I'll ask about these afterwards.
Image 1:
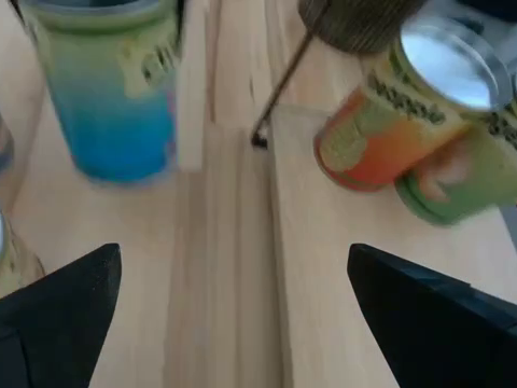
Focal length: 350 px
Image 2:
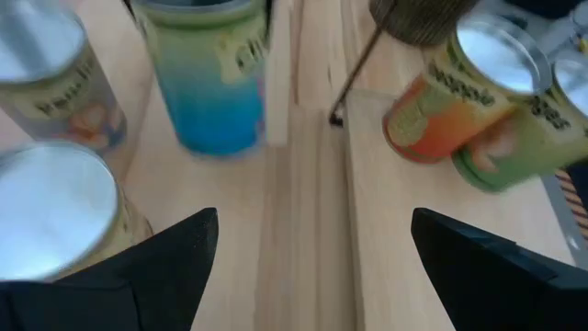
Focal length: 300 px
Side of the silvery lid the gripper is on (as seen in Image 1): left
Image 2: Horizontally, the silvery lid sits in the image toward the right.
